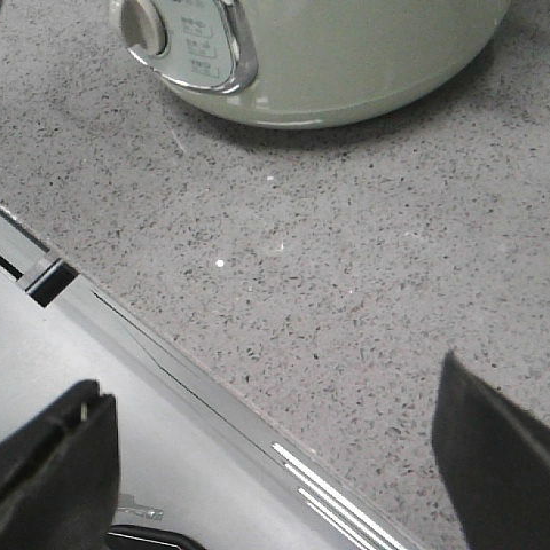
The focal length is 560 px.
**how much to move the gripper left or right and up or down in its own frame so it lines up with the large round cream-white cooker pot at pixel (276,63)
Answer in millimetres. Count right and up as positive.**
(4, 64)

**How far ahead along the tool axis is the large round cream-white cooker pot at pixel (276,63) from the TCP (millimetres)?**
207

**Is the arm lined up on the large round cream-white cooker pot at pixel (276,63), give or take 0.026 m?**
No.

